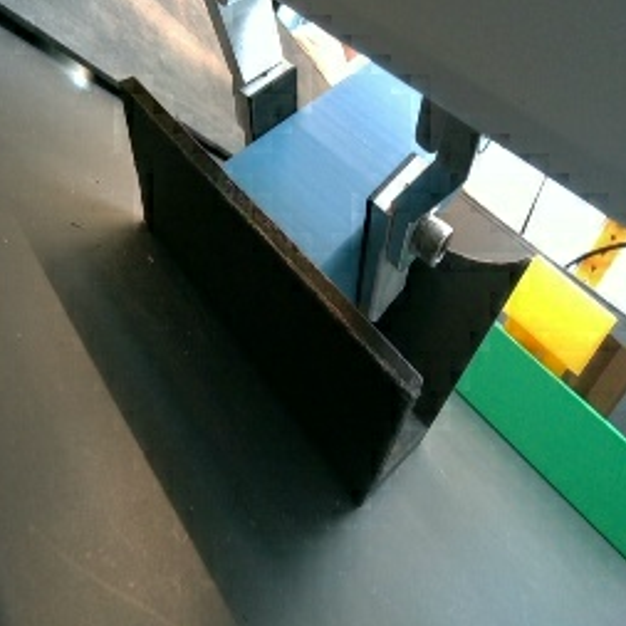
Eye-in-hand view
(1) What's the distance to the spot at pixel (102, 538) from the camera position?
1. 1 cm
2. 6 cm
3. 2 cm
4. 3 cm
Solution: 2
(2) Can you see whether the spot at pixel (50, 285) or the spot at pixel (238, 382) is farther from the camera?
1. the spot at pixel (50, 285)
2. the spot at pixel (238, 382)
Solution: 2
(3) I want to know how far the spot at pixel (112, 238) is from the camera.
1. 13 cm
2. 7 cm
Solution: 1
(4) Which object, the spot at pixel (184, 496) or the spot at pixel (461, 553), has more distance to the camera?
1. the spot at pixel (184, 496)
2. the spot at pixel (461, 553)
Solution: 2
